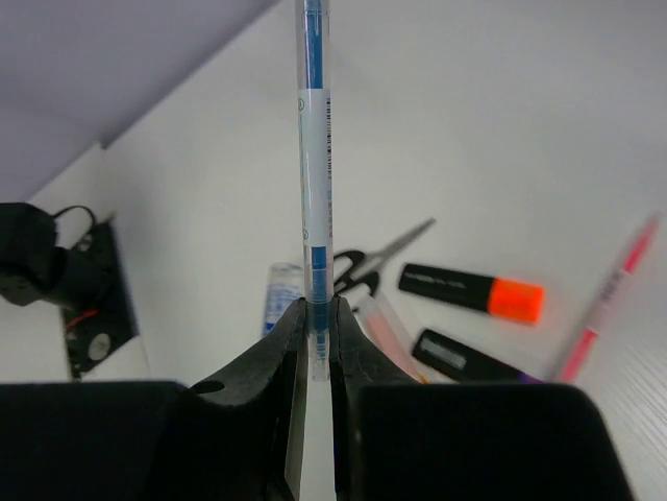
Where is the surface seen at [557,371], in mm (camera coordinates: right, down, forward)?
(144, 76, 265)

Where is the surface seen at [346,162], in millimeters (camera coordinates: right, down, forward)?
(11, -92, 418)

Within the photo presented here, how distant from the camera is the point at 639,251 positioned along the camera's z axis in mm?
273

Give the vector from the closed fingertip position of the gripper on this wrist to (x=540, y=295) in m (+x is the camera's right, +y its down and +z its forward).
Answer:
(0.143, 0.009, 0.126)

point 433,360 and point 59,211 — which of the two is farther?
point 59,211

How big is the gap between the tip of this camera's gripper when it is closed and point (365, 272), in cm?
20.7

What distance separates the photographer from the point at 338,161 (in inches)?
16.68

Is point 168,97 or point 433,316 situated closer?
point 433,316

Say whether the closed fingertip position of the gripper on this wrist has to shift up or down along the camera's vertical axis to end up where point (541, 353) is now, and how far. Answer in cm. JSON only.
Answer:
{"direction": "down", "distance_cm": 4.7}

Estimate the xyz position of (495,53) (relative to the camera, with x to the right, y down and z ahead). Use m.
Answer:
(0.155, -0.193, 0.395)

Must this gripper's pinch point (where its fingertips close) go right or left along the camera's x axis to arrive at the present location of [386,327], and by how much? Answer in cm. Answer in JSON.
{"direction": "right", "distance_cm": 4.3}

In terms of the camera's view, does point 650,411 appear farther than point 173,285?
No

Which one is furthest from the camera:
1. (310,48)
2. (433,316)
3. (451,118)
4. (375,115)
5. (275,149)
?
(275,149)

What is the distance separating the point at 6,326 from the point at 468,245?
61.4cm

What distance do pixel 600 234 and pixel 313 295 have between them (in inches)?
9.70

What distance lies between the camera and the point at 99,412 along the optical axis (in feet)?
0.105

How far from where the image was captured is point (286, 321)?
11.8cm

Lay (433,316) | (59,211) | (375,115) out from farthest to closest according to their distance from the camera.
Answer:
(59,211)
(375,115)
(433,316)

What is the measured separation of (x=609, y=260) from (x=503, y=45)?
23.8 centimetres

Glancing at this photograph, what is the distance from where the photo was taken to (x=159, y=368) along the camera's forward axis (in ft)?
1.343

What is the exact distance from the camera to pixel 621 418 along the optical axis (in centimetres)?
24.2

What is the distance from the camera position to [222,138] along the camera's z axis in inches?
20.71

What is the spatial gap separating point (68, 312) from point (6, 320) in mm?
138

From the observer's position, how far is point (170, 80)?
643mm

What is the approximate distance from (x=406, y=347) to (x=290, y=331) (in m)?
0.216

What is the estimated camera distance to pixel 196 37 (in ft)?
2.017

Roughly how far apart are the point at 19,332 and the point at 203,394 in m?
0.630
